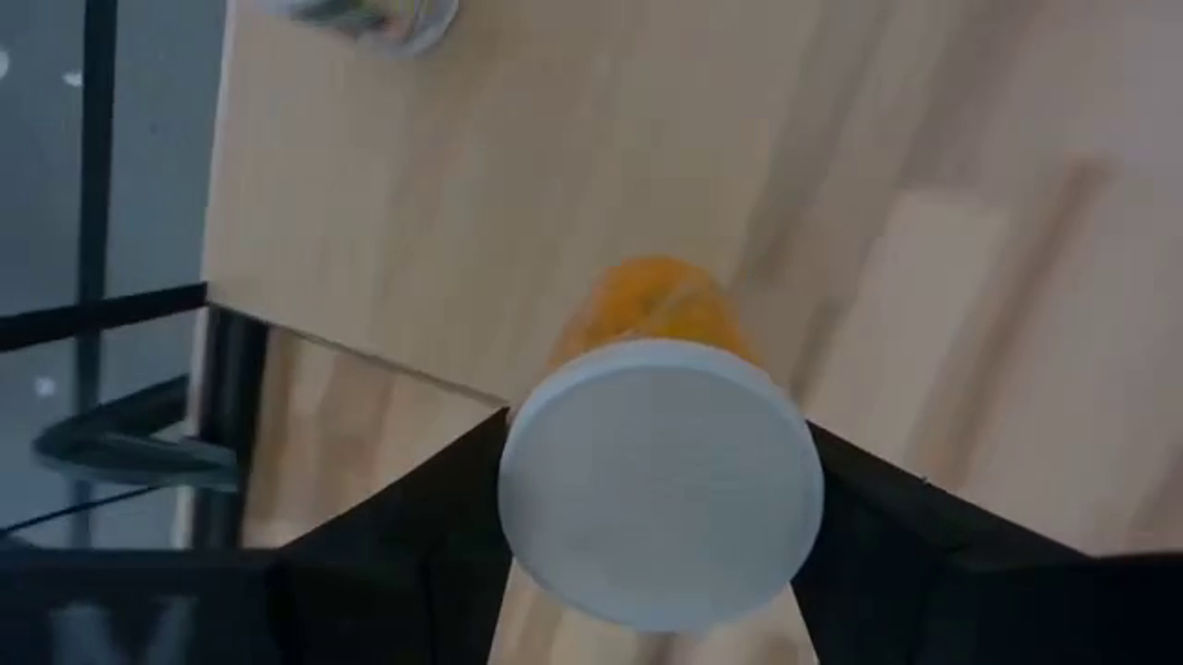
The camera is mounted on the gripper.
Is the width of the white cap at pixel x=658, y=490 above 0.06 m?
no
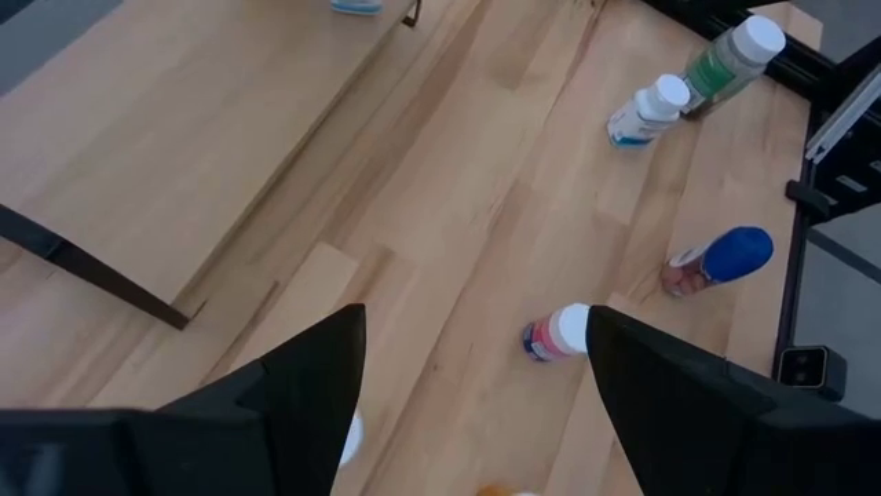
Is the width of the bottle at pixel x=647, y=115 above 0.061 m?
no
